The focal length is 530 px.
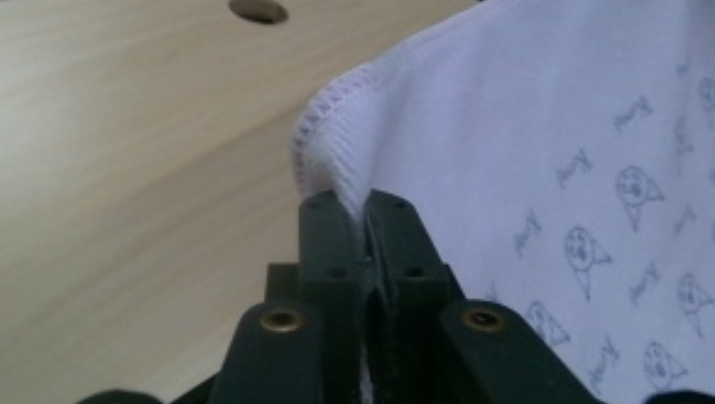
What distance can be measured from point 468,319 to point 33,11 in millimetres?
382

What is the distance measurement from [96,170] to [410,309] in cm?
23.4

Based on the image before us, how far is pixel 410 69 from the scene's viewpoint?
17.6 centimetres

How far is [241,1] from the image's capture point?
432 millimetres

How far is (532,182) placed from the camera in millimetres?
201

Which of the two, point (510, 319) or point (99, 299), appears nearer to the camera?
point (510, 319)

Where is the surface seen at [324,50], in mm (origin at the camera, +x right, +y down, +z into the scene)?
(-27, -119, 416)

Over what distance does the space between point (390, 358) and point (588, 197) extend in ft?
0.528

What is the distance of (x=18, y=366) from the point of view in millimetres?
186

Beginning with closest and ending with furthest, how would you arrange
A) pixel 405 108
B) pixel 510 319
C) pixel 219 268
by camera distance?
pixel 510 319 < pixel 405 108 < pixel 219 268

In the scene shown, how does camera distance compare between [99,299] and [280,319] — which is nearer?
[280,319]

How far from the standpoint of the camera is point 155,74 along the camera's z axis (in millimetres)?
331

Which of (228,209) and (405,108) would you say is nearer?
(405,108)

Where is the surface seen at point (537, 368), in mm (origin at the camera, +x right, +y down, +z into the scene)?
(20, 19, 63)

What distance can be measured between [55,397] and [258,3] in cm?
34.9

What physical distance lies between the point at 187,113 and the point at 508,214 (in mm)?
205

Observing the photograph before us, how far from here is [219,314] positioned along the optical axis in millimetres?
230

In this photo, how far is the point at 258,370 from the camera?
6.1 centimetres

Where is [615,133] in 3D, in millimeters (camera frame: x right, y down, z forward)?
(106, -29, 233)

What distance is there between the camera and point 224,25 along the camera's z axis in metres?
0.397

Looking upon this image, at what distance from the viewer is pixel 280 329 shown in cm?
6.9

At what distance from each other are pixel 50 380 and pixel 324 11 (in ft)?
1.219

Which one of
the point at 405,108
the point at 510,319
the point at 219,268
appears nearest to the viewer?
the point at 510,319
